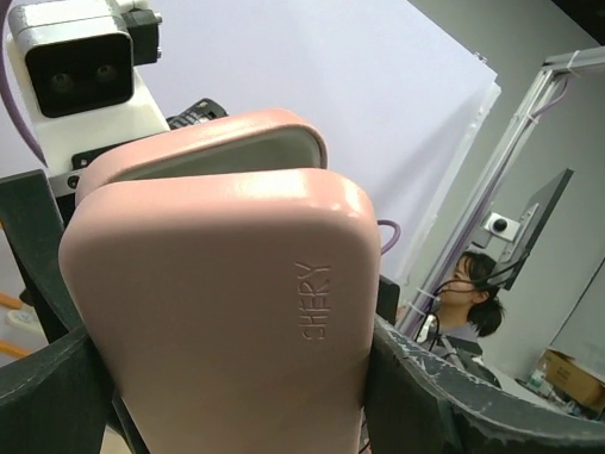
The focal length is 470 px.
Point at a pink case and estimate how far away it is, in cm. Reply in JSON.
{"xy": [224, 287], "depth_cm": 10.0}
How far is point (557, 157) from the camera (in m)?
2.555
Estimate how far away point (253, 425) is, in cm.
13.2
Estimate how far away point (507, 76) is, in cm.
230.1
